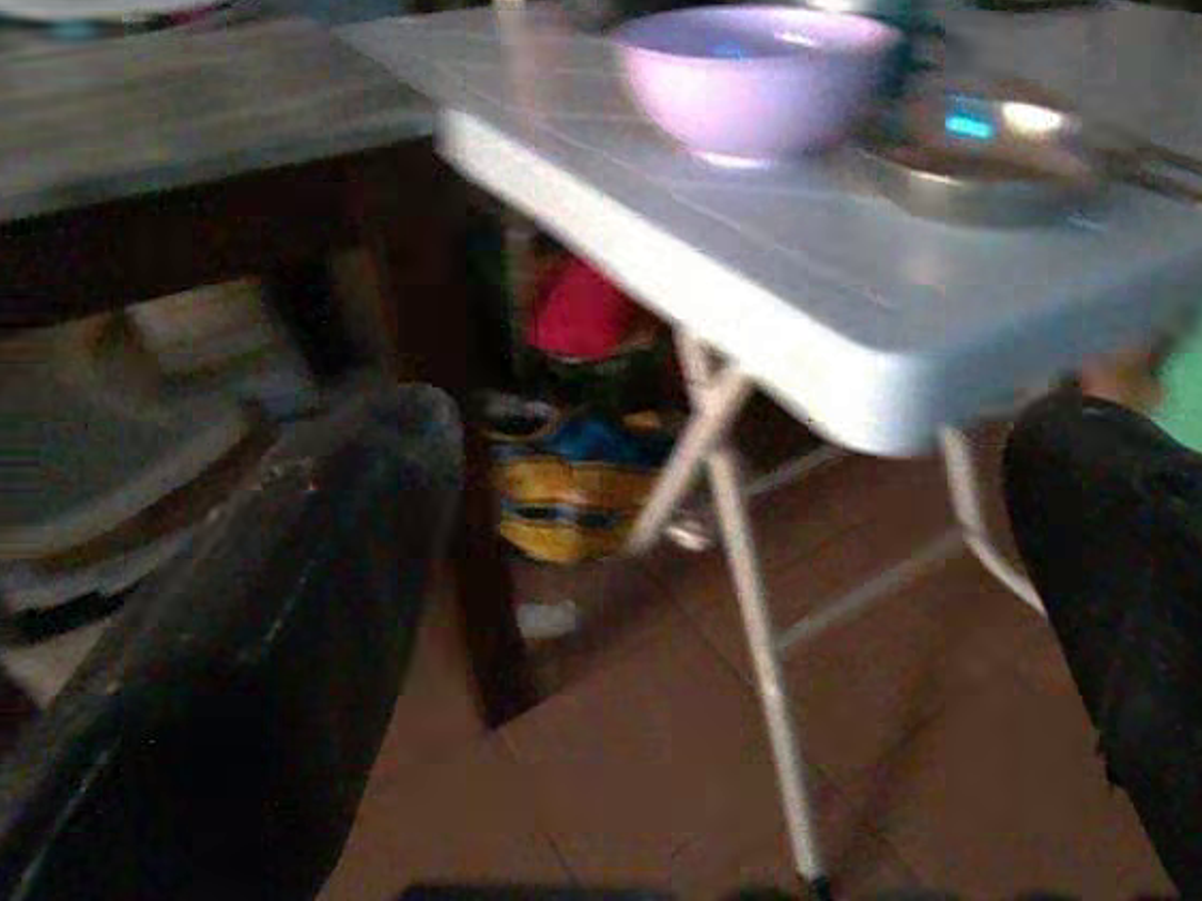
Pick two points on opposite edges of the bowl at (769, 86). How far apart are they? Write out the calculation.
Actual size ≈ 13.3 cm
Opposite edges: (629, 86), (880, 86)
Size in pixels = 880 - 629 = 251 px
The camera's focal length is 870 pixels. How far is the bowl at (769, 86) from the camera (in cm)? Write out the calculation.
Distance = focal length × actual size / size in pixels = 870 × 13.3 / 251 = 46.1 cm
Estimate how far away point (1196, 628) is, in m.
0.067
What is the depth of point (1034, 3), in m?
0.876
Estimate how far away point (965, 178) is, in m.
0.402
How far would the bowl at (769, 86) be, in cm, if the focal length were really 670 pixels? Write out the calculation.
Distance = focal length × actual size / size in pixels = 670 × 13.3 / 251 = 35.5 cm
